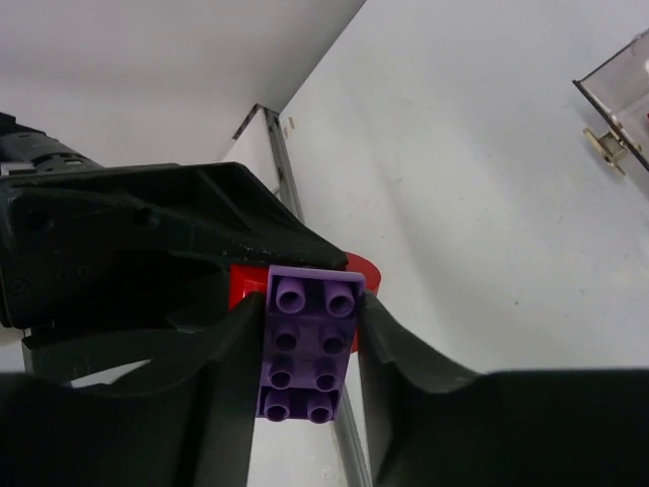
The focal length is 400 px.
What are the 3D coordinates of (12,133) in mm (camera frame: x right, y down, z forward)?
(-188, -68, 237)

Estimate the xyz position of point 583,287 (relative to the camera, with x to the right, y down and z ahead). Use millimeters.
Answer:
(186, 30, 287)

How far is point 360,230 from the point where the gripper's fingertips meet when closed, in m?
0.333

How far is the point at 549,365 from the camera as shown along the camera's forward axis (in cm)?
29.6

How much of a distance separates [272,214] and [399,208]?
0.879 feet

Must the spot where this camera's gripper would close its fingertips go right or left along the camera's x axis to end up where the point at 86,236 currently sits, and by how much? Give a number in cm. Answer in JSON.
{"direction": "left", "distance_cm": 8.0}

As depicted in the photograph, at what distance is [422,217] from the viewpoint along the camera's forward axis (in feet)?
1.344

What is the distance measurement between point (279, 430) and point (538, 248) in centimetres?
39.7

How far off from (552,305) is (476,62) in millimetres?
244

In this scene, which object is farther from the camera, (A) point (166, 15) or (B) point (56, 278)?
(A) point (166, 15)

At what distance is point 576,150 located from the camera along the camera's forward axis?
0.307 metres

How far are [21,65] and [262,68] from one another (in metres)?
0.353

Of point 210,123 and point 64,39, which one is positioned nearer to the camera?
point 64,39

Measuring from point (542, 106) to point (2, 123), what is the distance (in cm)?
39.0

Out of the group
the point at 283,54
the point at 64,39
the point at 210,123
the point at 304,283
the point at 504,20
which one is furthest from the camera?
the point at 210,123

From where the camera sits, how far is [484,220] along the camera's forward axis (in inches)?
14.02

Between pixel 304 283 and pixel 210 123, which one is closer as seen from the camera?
pixel 304 283

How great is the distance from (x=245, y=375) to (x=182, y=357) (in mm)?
22

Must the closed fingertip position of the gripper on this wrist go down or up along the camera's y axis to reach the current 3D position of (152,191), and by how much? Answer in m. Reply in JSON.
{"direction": "up", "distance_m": 0.042}

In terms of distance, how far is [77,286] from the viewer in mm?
161

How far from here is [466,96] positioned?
0.393 m

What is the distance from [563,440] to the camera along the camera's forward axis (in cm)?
3.0

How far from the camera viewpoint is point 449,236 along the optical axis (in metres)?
0.381

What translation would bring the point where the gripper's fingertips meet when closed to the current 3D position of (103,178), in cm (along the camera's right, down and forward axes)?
(-7.9, -4.5, 0.2)

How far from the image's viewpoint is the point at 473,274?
1.168ft

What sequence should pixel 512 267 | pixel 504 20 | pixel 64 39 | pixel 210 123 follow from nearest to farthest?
1. pixel 512 267
2. pixel 504 20
3. pixel 64 39
4. pixel 210 123

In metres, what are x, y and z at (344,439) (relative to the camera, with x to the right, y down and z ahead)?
(0.019, 0.212, 0.438)
